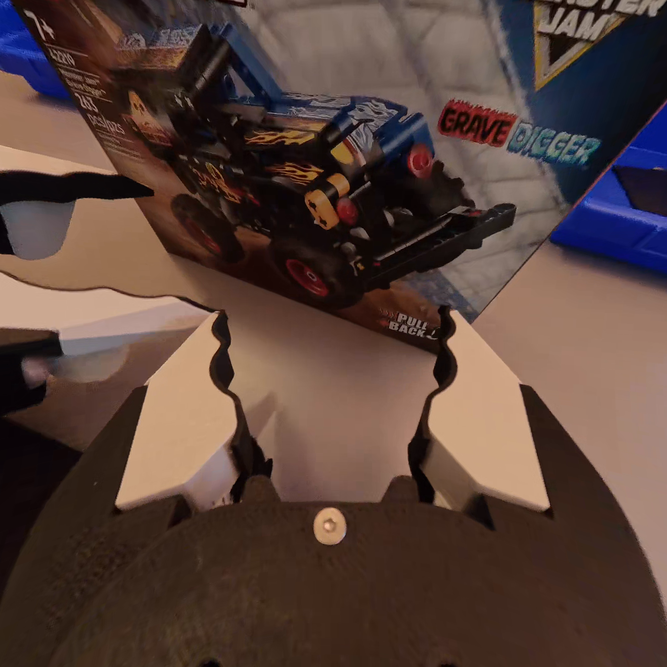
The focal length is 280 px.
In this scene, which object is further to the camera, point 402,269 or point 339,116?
point 402,269

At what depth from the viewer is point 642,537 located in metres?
0.16

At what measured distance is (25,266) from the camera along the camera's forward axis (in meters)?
0.24

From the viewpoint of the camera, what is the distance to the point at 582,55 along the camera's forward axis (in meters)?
0.07

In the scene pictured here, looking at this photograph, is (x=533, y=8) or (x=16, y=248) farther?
(x=16, y=248)

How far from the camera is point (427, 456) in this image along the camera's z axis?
0.07m

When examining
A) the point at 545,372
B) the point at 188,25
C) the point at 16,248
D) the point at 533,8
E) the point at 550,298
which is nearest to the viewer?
the point at 533,8

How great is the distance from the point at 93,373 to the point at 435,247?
180 mm

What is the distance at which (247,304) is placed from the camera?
0.23m

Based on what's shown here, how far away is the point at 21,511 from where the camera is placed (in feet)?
0.46

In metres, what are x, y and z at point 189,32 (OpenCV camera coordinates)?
(-0.056, -0.117, 0.109)

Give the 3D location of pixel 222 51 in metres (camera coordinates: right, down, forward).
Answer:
(-0.043, -0.110, 0.109)

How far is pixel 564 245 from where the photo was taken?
289 mm

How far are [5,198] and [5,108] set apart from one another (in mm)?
450

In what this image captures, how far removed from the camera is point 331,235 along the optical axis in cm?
16.1

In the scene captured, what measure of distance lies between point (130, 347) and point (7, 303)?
0.12m

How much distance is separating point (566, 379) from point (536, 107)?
0.650 feet

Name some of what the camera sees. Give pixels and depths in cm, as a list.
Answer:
- blue bin [613,223]: 24.1 cm
